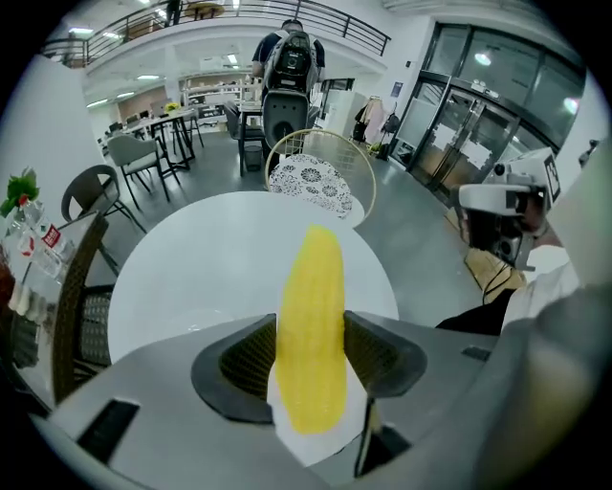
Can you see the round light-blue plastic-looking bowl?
No.
